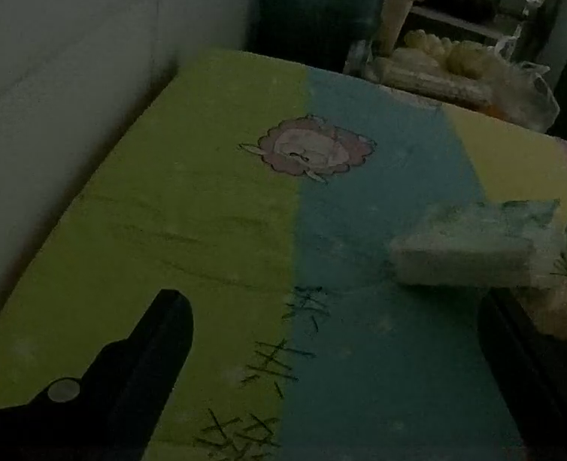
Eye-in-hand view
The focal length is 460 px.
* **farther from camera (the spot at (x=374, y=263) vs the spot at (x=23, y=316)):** The spot at (x=374, y=263).
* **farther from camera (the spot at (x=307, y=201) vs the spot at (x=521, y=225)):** The spot at (x=307, y=201).
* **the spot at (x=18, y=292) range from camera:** 180 mm.
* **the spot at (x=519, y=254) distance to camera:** 182 mm.
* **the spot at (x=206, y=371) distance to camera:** 173 mm.
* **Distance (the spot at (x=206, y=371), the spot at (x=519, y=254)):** 139 mm.
